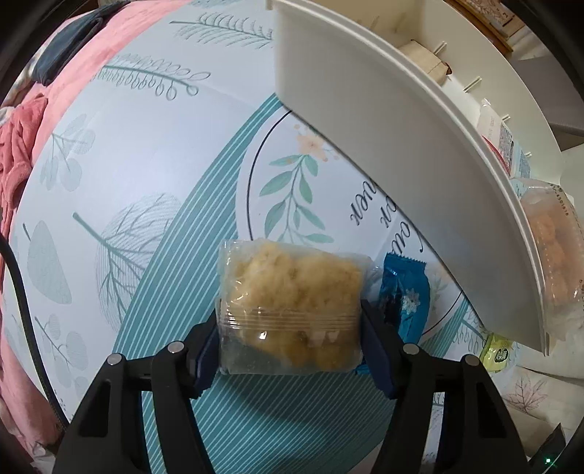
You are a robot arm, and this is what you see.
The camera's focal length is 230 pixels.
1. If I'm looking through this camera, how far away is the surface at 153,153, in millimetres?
120 millimetres.
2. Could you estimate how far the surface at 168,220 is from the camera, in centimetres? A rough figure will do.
12 centimetres.
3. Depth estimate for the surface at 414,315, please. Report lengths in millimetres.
113 millimetres.
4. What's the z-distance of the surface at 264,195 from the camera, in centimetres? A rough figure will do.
13 centimetres.
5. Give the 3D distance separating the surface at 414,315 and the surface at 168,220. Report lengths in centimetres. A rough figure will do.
16 centimetres.
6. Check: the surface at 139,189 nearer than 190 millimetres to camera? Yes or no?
Yes.
